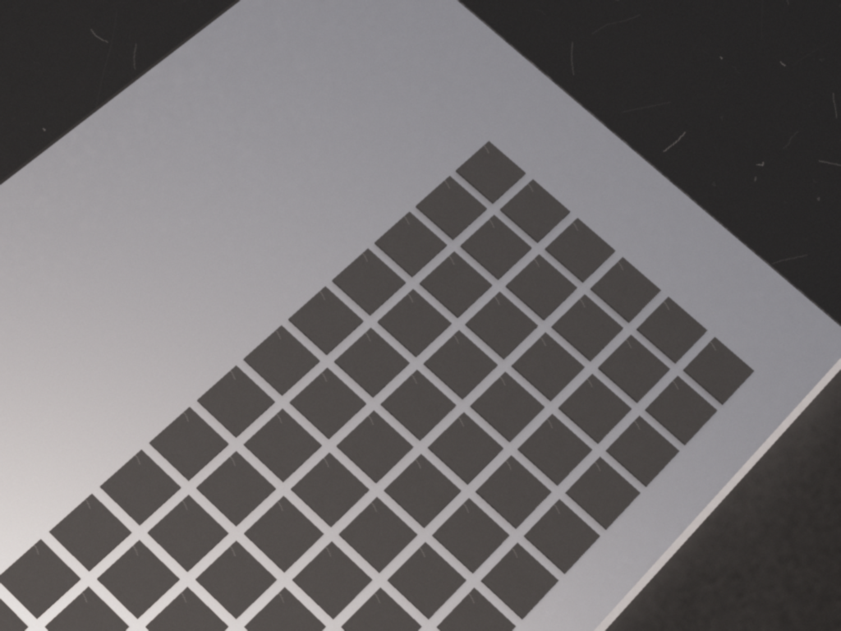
Query: Estimate the real-world distance between the point at (807, 59) and the point at (143, 456).
a: 0.125 m
b: 0.185 m
c: 0.084 m
d: 0.275 m
Result: d
Query: Using depth, how far is the point at (783, 128) from the point at (296, 508)?
a: 0.222 m
b: 0.118 m
c: 0.062 m
Result: a
Query: Along the viewing direction, how far away is the point at (783, 128)?
a: 0.611 m
b: 0.913 m
Result: a
Query: Camera-to-point at (143, 456) range?
a: 0.511 m
b: 0.884 m
c: 0.295 m
d: 1.531 m
Result: a
Query: How much is the distance from the point at (696, 317) to the point at (602, 54)?
a: 0.055 m
b: 0.107 m
c: 0.029 m
Result: b
Query: From the camera's point of view, is the point at (296, 508) or the point at (807, 59) farther away?
a: the point at (296, 508)
b: the point at (807, 59)
Result: b
Query: If you measured from the camera, would the point at (20, 569) or the point at (602, 54) be closer?
a: the point at (20, 569)
b: the point at (602, 54)
Result: a
Query: Report the depth value at the point at (696, 317).
a: 0.560 m
b: 0.999 m
c: 0.314 m
d: 1.782 m
Result: a
